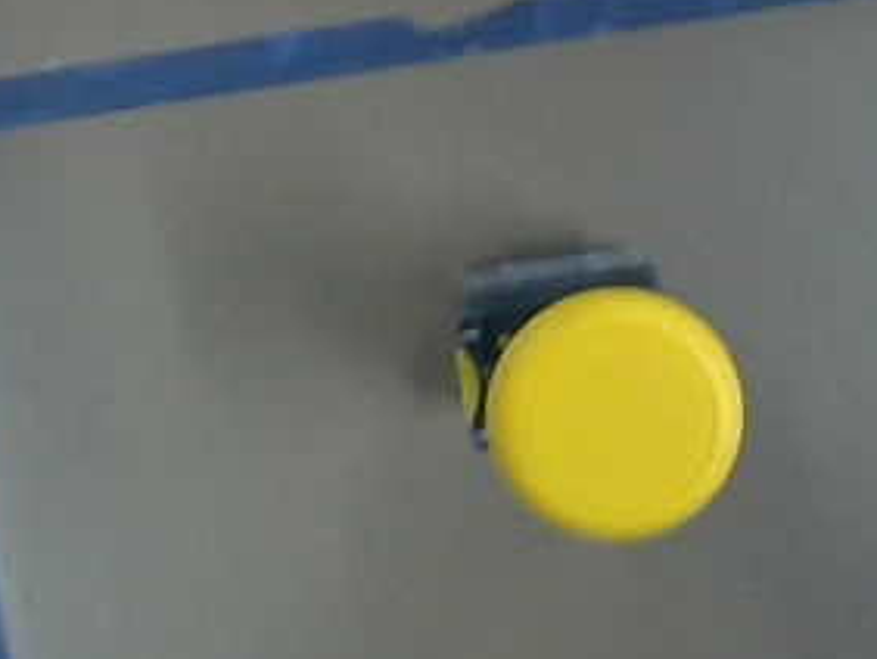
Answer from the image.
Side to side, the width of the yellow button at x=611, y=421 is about 1.5 inches.
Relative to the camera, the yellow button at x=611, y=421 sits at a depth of 8.4 inches.
